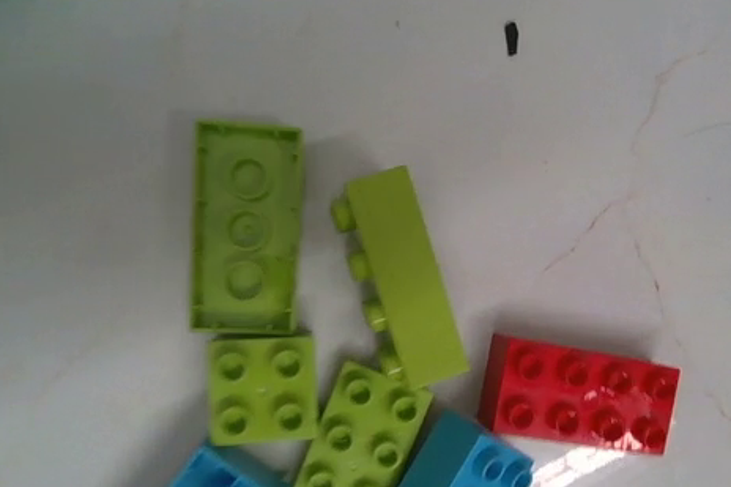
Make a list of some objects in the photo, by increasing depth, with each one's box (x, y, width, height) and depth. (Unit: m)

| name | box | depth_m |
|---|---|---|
| green object | [332, 167, 137, 221] | 0.181 |
| green object | [208, 337, 110, 109] | 0.186 |
| green object | [191, 121, 113, 213] | 0.192 |
| red toy brick | [477, 334, 202, 120] | 0.204 |

